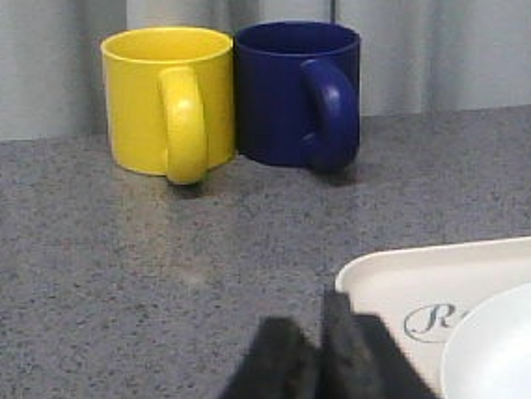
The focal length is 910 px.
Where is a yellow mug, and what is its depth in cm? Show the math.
Location: (168, 73)
Endpoints: (106, 107), (231, 103)
Size in pixels = sqrt((231 - 106)^2 + (107 - 103)^2) = 125 px
Physical size ≈ 8.4 cm
Distance from the camera = focal length * physical size / size in pixels = 910 * 8.4 / 125 = 61.2 cm
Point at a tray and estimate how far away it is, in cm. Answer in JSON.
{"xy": [420, 291], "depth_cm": 47.5}
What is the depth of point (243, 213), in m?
0.564
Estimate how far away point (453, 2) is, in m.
0.708
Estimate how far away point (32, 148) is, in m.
0.665
